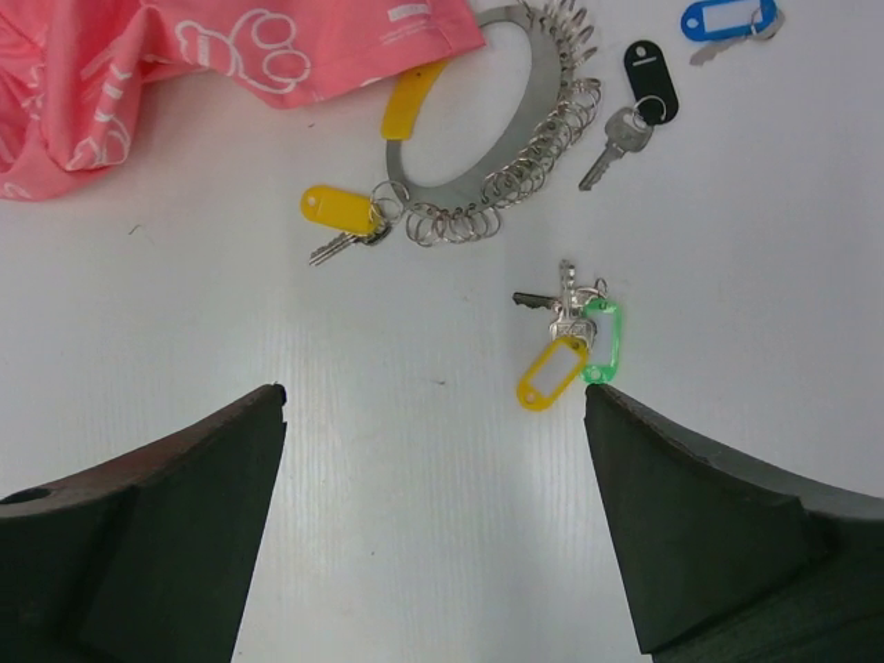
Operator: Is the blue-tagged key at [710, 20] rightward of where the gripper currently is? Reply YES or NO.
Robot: YES.
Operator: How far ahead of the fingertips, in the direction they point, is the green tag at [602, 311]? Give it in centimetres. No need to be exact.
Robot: About 12 cm.
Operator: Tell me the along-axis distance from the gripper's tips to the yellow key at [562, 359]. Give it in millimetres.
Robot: About 98 mm.
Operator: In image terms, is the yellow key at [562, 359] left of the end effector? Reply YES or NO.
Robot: NO.
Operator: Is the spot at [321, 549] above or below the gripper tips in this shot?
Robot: Below.
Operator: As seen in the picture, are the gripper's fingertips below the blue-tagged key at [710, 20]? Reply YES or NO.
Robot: YES.
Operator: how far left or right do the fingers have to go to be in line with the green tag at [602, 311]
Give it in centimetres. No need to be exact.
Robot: 9 cm to the right.
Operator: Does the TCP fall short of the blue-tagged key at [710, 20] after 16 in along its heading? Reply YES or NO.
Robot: NO.
